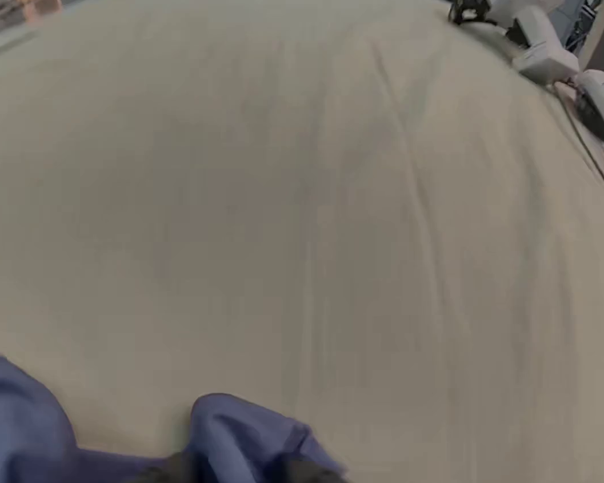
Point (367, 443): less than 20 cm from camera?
Yep
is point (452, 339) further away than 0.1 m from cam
Yep
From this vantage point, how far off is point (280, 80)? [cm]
22.2
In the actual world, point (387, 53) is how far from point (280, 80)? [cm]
12.7
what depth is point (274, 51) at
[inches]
9.9
